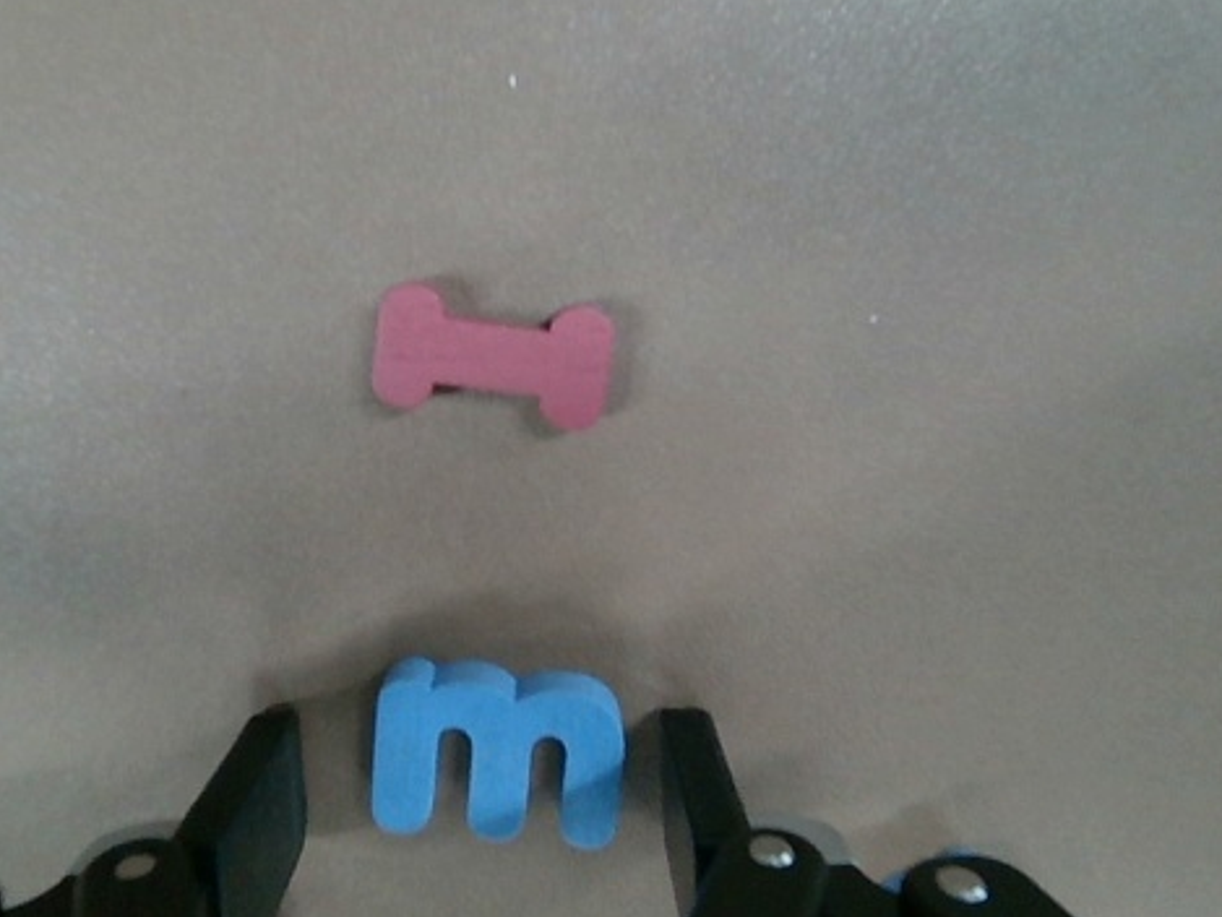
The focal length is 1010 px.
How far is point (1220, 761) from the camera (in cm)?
15.4
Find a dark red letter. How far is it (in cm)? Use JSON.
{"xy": [491, 355], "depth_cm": 13.8}
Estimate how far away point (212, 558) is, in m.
0.150
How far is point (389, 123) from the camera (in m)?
0.142
